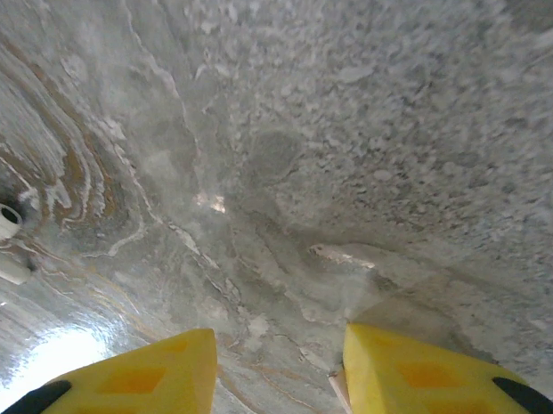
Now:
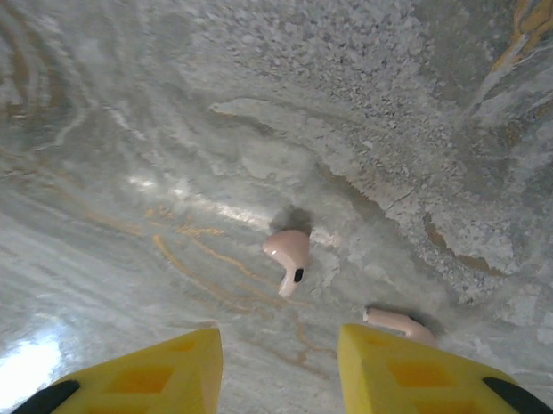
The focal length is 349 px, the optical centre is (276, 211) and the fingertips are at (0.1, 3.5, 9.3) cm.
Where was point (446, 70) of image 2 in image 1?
out of view
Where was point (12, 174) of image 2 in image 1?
[56, 274]
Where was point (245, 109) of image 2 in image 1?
[361, 257]
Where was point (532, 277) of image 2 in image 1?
out of view
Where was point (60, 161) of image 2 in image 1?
[111, 272]
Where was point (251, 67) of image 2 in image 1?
[380, 209]
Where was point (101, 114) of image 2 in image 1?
[166, 233]
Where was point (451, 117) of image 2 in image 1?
out of view
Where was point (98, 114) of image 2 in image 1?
[162, 232]
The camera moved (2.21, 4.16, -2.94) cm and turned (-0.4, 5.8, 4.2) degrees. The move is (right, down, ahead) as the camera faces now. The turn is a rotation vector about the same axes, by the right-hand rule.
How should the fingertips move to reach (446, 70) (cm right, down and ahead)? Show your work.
Match in image 1: out of view, so can't triangulate
Depth by eye ≈ 9.7 cm
Right of the camera = (x − centre x) × depth / focal length = (446 − 276) × 9.7 / 349 = 4.7 cm
Down from the camera = (y − centre y) × depth / focal length = (70 − 211) × 9.7 / 349 = -3.9 cm
Offset = (right, down, depth) − fingertips = (4.7, -3.9, 9.7) − (0.1, 3.5, 9.3) = (4.6, -7.4, 0.4) cm
Between the fingers? no
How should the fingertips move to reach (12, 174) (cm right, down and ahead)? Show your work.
Match in image 1: (56, 274)
Lens distortion: small
With the camera's turn undone = (56, 274) rotated by (0.4, -5.8, -4.2) degrees = (9, 294)
Shift in y = 294 − 174 = 120 px
Pixels from centre = 294 − 211 = 83 px
Depth = (focal length × move down − pixels from centre × move ahead) / shift = (349 × 4.16 − 83 × (-2.94)) / 120 = (1451.84 − (-244.02)) / 120 = 1695.86 / 120 = 14.1 cm
Right of the camera = (x − centre x) × depth / focal length = (12 − 276) × 14.1 / 349 = -10.7 cm
Down from the camera = (y − centre y) × depth / focal length = (174 − 211) × 14.1 / 349 = -1.5 cm
Offset = (right, down, depth) − fingertips = (-10.7, -1.5, 14.1) − (0.1, 3.5, 9.3) = (-10.8, -5.0, 4.8) cm
Between the fingers? no
